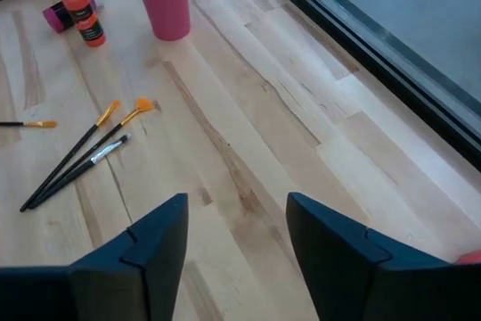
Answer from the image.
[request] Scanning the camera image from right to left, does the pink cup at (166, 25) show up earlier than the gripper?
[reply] No.
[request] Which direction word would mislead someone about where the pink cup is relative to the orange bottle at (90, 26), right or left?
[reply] Left.
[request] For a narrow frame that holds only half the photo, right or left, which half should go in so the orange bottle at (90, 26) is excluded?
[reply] Right.
